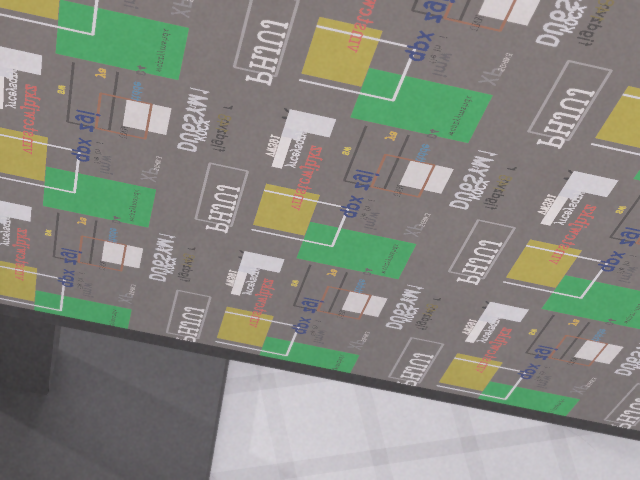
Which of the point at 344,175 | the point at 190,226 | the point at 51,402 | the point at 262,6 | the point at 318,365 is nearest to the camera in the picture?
the point at 262,6

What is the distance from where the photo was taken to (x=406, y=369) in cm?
64.4

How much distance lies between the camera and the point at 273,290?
600 mm

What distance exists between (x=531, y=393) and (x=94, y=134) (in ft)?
0.755

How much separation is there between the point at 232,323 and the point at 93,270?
0.062m

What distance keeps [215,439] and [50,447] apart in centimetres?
7.8

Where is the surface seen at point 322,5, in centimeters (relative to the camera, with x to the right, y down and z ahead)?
(0.1, -6.8, 45.0)

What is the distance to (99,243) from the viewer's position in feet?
1.920

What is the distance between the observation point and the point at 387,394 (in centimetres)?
78.3

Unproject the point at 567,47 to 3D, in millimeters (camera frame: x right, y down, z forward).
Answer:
(72, -56, 453)

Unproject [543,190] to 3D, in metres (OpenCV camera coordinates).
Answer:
(0.074, -0.016, 0.518)

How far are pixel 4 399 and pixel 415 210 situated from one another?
278mm

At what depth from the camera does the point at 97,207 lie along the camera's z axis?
563mm

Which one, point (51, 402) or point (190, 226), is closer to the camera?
point (190, 226)

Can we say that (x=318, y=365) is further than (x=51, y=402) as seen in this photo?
No

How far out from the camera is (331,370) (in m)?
0.655

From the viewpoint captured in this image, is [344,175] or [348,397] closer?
[344,175]

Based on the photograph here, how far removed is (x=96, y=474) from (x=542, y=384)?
21.7cm

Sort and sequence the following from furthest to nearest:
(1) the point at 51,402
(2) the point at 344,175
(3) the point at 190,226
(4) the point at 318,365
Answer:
(1) the point at 51,402
(4) the point at 318,365
(3) the point at 190,226
(2) the point at 344,175

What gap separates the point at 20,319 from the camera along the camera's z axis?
67.1 centimetres

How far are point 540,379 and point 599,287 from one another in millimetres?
81

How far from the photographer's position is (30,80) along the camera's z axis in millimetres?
500

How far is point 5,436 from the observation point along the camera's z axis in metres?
0.723
